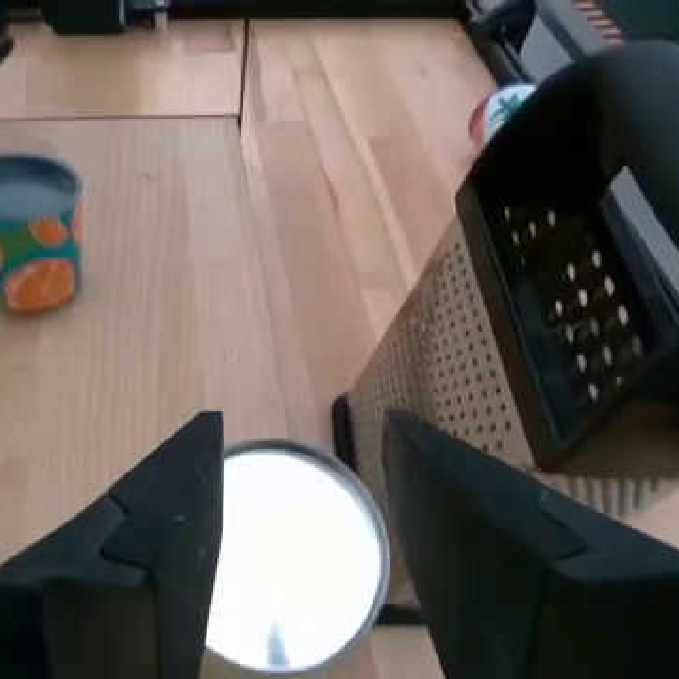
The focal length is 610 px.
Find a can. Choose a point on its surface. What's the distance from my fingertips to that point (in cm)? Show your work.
Where the fingertips would meet: at (311, 444), depth ≈ 10.9 cm
Can: at (21, 206), depth ≈ 29.7 cm
Ahead = object depth − fingertip depth = 29.7 − 10.9 = 18.8 cm
Right of the fingertips ≈ -12.3 cm
Down from the fingertips ≈ -8.3 cm
Total distance = √(ahead² + right² + down²) = √(18.8² + (-12.3)² + (-8.3)²) = 24.0 cm
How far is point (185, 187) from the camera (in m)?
0.400
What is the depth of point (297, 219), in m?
0.455
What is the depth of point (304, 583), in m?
0.174
